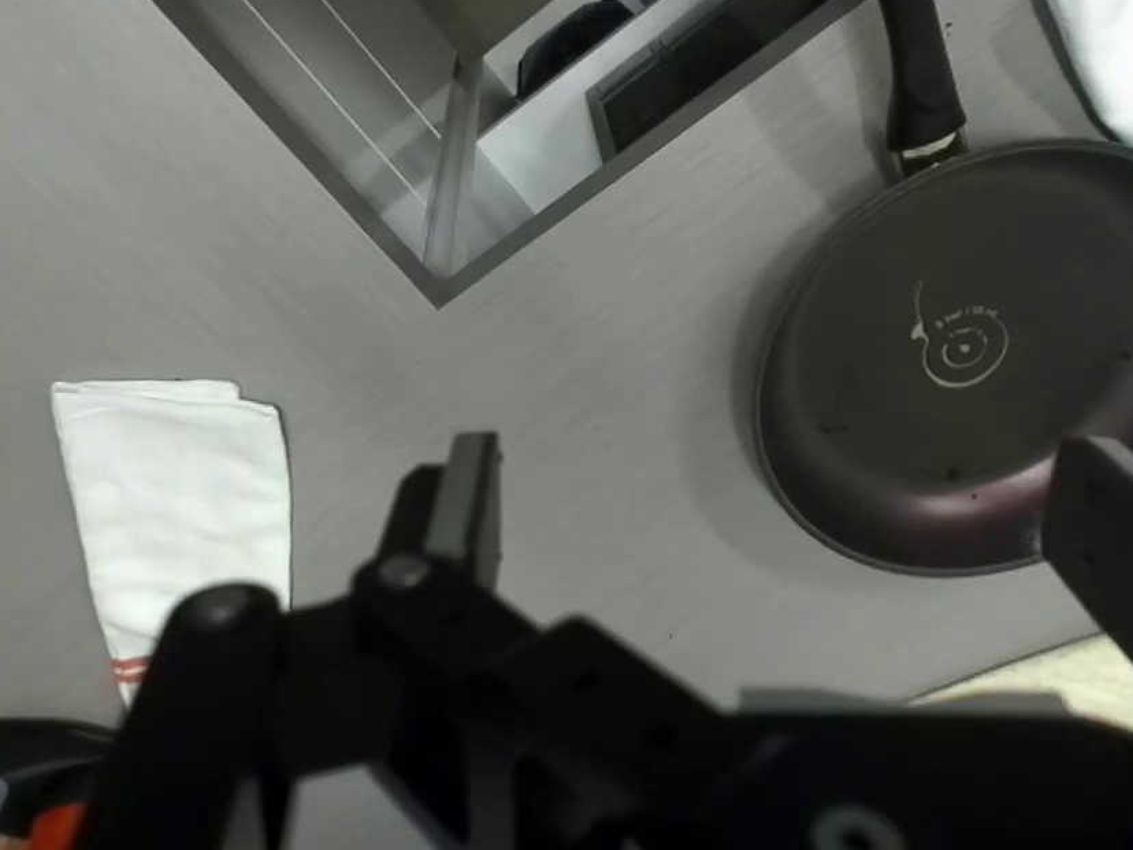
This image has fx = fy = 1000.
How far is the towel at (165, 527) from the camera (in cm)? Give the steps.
Actual size ≈ 15.8 cm
Edge pixels: (82, 545), (290, 501)
Size in pixels = √((290 − 82)² + (545 − 501)²) = 213 px
Distance = focal length × actual size / size in pixels = 1000 × 15.8 / 213 = 74.2 cm
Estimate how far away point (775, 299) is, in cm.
66.5
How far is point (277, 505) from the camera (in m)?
0.720
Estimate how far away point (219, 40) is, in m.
0.605
